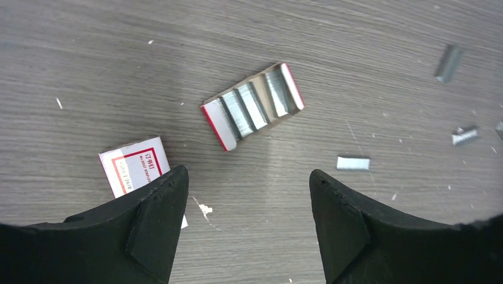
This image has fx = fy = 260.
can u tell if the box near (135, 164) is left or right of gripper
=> Left.
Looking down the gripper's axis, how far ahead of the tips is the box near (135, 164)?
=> 14 millimeters.
